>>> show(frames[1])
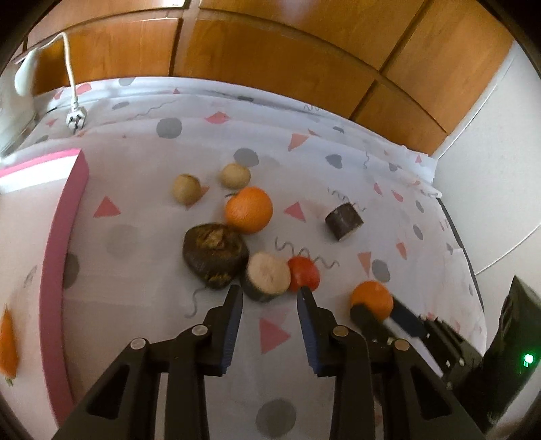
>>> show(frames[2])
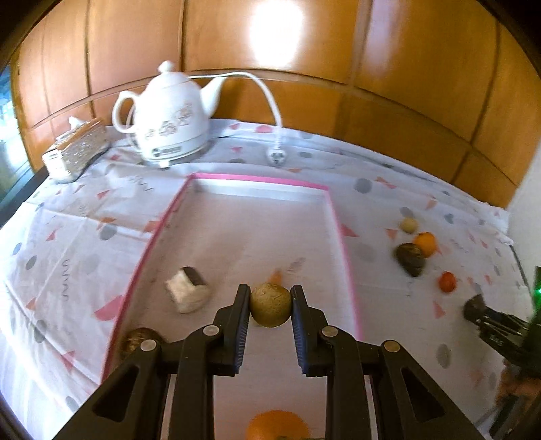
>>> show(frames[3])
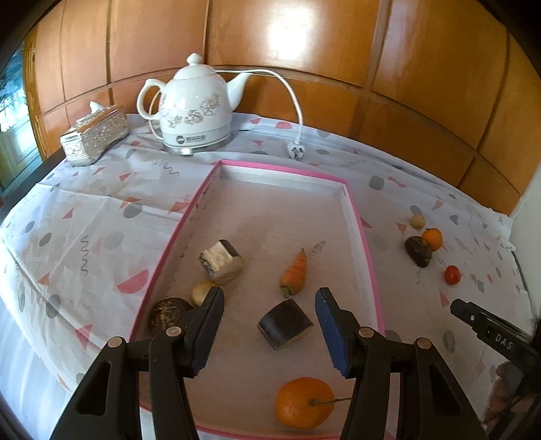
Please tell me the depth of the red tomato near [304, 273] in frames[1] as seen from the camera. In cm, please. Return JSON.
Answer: {"answer_cm": 14.9}
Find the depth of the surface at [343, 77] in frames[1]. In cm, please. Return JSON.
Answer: {"answer_cm": 30.0}
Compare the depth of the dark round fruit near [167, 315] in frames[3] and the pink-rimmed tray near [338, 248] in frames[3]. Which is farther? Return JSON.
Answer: {"answer": "pink-rimmed tray"}
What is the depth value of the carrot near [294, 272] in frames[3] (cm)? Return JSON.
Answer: {"answer_cm": 17.9}
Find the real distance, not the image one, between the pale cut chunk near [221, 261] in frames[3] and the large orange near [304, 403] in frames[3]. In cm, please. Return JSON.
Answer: {"answer_cm": 12.1}
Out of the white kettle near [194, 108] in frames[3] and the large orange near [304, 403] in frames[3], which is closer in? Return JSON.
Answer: {"answer": "large orange"}
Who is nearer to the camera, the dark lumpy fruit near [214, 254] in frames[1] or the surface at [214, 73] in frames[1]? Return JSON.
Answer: {"answer": "dark lumpy fruit near [214, 254] in frames[1]"}
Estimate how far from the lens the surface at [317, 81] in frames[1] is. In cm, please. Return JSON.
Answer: {"answer_cm": 31.0}
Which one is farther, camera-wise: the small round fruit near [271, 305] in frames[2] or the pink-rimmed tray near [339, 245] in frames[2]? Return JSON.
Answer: {"answer": "pink-rimmed tray"}
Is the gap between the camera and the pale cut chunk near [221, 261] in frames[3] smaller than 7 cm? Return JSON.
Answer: {"answer": false}
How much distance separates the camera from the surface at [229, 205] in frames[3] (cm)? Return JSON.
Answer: {"answer_cm": 25.3}
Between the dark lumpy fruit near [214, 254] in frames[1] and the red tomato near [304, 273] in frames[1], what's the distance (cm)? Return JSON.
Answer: {"answer_cm": 6.6}
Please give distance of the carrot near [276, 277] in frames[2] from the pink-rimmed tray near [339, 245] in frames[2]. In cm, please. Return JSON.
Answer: {"answer_cm": 7.1}
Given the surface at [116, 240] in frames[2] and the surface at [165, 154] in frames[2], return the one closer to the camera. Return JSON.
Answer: {"answer": "surface at [116, 240] in frames[2]"}
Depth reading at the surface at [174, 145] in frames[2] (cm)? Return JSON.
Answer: {"answer_cm": 30.8}
